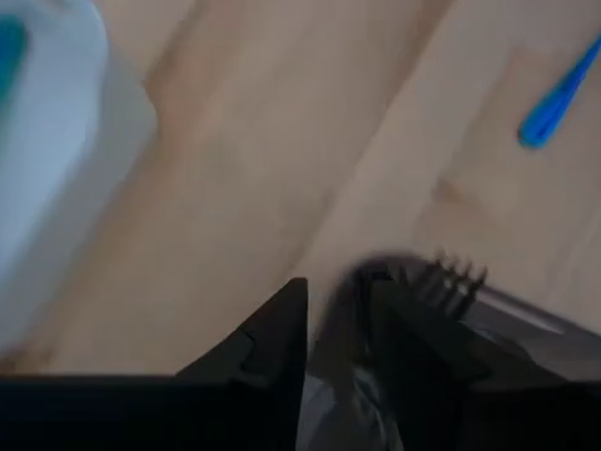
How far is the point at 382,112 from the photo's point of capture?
250 mm

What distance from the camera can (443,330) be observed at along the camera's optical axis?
2.88 inches

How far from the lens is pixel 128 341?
0.772ft

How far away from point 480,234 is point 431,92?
9.3 cm

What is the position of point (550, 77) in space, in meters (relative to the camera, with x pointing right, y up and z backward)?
(0.157, 0.093, -0.251)

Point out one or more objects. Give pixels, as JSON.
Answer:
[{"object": "dark fork", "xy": [453, 272]}]

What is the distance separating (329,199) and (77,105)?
14.4 cm

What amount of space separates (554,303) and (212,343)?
20.3cm

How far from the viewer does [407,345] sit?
0.251 ft

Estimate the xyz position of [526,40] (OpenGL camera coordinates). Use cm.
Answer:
(14.4, 11.7, -25.4)

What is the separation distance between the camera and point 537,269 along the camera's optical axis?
23.8 cm

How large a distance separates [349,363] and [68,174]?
0.577 ft

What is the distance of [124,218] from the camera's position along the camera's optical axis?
24.3cm

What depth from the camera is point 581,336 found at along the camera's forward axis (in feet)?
0.76

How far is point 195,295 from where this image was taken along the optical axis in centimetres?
23.8
